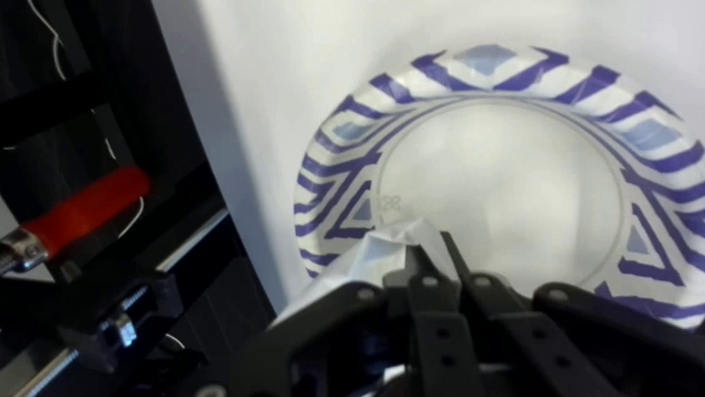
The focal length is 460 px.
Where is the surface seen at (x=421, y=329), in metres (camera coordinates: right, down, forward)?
(0.015, 0.028, 0.098)

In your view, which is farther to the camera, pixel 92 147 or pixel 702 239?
pixel 92 147

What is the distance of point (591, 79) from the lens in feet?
0.438

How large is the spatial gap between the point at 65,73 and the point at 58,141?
0.205 metres

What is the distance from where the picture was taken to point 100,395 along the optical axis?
28.1cm

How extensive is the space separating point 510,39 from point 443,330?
0.111m

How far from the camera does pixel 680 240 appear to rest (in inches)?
6.11

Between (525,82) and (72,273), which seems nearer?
(525,82)

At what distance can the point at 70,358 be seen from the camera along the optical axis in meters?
0.171

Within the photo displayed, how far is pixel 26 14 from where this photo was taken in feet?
3.329

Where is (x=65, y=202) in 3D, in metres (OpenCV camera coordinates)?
(-0.158, 0.002, 0.251)

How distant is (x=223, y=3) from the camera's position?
189mm

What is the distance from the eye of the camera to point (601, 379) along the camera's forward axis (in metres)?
0.082

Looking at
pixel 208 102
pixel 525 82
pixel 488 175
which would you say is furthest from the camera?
pixel 208 102

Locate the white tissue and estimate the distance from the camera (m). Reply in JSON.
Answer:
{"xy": [378, 250], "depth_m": 0.164}

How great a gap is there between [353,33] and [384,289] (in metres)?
0.103

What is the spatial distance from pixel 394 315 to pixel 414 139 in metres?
0.091

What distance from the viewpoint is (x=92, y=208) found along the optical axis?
0.847 feet
